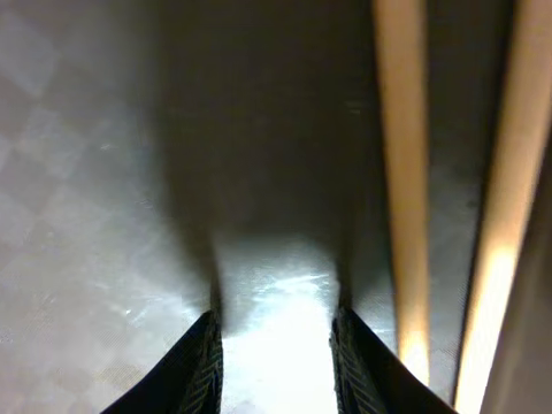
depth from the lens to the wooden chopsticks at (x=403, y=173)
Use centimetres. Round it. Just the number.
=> 8
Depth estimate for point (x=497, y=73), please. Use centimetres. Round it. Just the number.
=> 7
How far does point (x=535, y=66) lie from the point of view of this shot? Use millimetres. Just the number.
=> 70
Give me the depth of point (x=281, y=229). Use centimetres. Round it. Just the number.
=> 9
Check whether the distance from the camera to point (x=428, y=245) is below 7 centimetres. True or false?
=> False
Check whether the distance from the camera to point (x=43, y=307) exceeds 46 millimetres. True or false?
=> True
